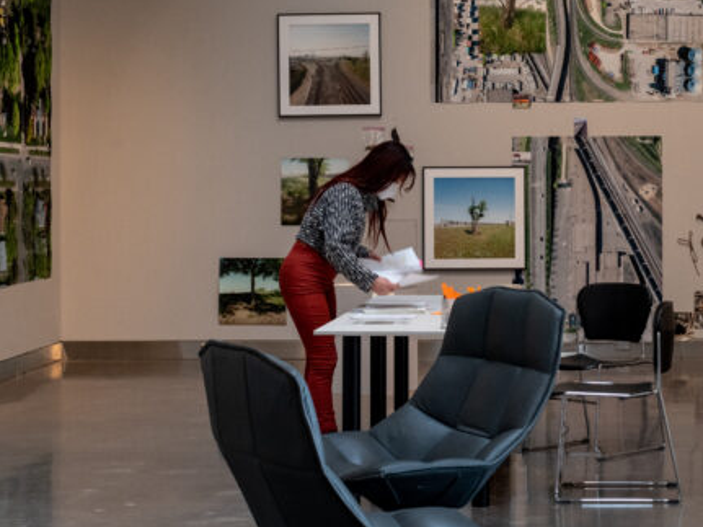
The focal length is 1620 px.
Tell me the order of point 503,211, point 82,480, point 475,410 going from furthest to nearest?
1. point 503,211
2. point 82,480
3. point 475,410

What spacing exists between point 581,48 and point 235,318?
328 cm

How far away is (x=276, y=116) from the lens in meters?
12.2

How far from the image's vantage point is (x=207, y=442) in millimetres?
8507

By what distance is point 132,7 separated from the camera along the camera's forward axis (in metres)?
12.4

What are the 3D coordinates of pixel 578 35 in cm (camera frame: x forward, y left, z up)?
(1187, -168, 169)

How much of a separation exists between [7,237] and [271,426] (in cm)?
785

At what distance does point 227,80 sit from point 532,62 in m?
2.29

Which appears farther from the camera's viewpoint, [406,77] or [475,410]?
[406,77]

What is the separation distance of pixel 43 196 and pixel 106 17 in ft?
4.79

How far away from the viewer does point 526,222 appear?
11.9 meters

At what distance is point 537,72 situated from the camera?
39.2 ft

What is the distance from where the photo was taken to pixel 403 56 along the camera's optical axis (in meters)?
12.0

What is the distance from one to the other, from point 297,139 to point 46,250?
1.99 m

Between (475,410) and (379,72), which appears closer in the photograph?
(475,410)

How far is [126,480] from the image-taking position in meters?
7.50

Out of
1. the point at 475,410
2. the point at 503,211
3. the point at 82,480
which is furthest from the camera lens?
the point at 503,211

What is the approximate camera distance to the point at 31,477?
25.1ft

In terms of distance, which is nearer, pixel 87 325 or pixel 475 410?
pixel 475 410

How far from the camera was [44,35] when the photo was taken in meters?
12.0

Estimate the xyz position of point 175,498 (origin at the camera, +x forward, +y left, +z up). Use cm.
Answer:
(705, 73, -99)

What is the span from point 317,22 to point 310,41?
154mm

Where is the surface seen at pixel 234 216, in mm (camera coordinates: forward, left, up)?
(12287, 870, 358)
